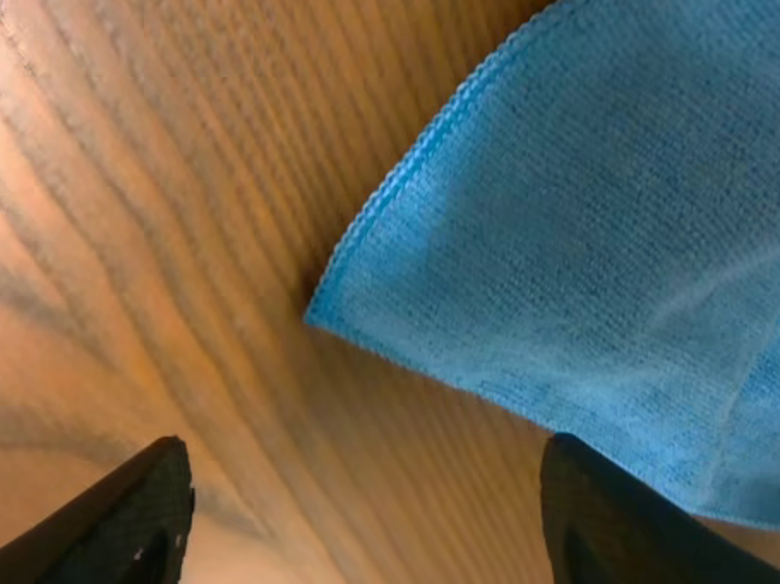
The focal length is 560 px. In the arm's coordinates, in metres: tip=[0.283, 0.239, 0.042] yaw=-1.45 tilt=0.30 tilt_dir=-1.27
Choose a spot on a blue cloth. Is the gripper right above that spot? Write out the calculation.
Blue cloth: pixel (624, 257)
Spot straight below the gripper: (298, 336)
Gap right in the image ≈ 0.076 m
Gap up in the image ≈ 0.022 m
Image right, in the arm's axes = (cos(yaw), sin(yaw)) = (cos(-1.45), sin(-1.45)) = (0.121, -0.993)
Image up, in the arm's axes = (-sin(yaw), cos(yaw)) = (0.993, 0.121)
Move = gap right × image right + gap up × image up = 0.076 × (0.121, -0.993) + 0.022 × (0.993, 0.121) = (0.031, -0.073) m
Goal = tip + move = (0.283, 0.239) + (0.031, -0.073) = (0.314, 0.166) m
Distance to move = √(0.031² + (-0.073)²) = 0.079 m
Lined up (within 0.02 m)? 0.079 ≥ 0.02, so no
